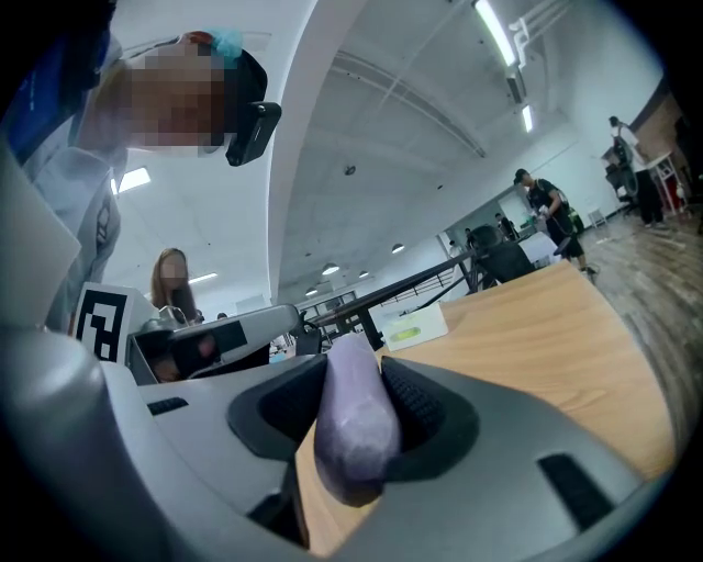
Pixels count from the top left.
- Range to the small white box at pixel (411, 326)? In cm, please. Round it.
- 60 centimeters.
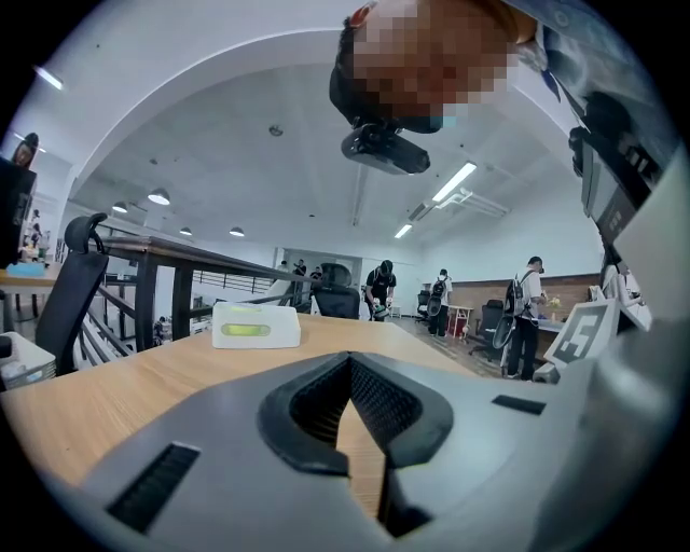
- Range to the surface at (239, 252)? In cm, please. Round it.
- 538 centimeters.
